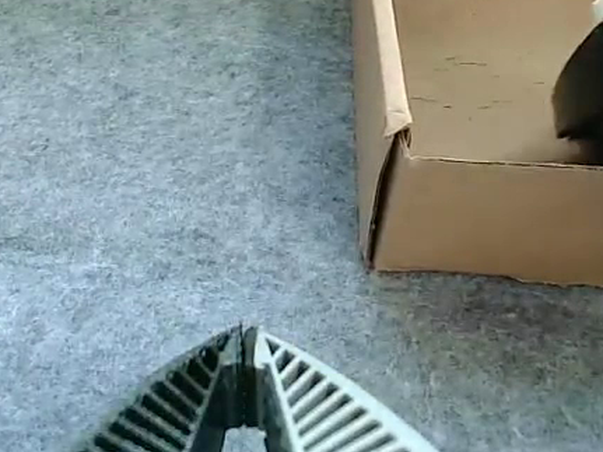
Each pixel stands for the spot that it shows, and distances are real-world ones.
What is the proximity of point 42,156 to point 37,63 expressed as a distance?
55mm

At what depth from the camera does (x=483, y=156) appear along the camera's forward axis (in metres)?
0.243

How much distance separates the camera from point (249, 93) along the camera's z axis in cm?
26.2

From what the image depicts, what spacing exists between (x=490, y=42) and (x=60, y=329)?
212 mm

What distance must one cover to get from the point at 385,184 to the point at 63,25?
188 mm

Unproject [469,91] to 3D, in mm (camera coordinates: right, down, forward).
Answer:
(69, -55, 264)

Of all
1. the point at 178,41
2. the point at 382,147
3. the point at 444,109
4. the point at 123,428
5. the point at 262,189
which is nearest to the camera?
the point at 123,428

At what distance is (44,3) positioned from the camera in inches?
11.67

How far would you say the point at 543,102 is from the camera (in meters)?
0.261

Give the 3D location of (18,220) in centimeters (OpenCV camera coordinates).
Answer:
(-10.1, -0.2, 22.2)

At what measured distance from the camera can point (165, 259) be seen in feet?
0.698

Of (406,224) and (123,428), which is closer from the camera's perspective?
(123,428)

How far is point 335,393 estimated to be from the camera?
0.105 m

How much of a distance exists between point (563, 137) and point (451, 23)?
0.288ft

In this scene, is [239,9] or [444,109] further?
[239,9]

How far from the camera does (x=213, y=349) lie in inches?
4.83

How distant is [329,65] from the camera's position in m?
0.273

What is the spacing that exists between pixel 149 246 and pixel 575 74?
151 millimetres

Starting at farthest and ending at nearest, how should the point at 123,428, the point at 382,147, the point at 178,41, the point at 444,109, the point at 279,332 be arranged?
the point at 178,41 → the point at 444,109 → the point at 279,332 → the point at 382,147 → the point at 123,428

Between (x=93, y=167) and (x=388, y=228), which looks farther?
(x=93, y=167)

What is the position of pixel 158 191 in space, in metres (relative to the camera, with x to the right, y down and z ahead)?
(-0.053, -0.013, 0.231)

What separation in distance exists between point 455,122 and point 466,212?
8.5 cm

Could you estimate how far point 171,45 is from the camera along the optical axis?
11.02 inches
